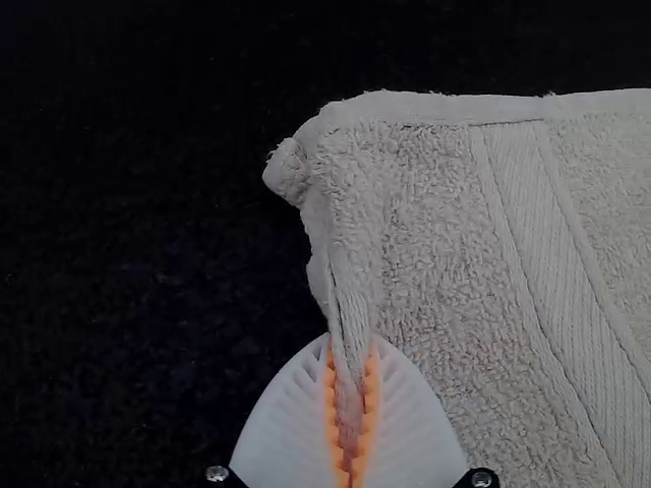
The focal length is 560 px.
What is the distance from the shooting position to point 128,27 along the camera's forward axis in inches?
6.33

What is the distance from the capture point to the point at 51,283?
0.115 m

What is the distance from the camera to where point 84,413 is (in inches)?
4.00

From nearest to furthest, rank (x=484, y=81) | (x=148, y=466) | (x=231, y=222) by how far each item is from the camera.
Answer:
(x=148, y=466) < (x=231, y=222) < (x=484, y=81)

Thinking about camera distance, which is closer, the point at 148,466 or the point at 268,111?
the point at 148,466

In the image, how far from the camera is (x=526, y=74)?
0.532 ft

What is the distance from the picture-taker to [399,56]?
0.160 m

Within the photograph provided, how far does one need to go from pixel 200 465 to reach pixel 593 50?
182mm

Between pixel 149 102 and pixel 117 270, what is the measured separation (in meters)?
0.053

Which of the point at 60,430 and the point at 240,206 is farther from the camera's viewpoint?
the point at 240,206

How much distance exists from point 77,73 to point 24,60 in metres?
0.029

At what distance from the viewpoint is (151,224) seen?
125 mm

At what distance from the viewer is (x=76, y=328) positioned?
0.110 metres

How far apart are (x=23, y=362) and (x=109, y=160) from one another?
0.058 m

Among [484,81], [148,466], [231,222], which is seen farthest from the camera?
[484,81]

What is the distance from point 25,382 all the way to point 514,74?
6.36 inches

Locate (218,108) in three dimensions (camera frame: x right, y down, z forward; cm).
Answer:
(-3.7, -3.9, 14.3)

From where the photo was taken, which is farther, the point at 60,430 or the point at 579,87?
the point at 579,87

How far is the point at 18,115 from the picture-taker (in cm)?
13.8

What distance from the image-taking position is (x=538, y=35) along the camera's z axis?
0.174 meters

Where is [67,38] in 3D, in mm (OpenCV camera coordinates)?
(-101, -76, 158)

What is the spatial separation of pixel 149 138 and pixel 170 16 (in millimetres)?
57

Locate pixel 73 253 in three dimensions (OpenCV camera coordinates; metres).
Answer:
(-0.068, 0.000, 0.119)
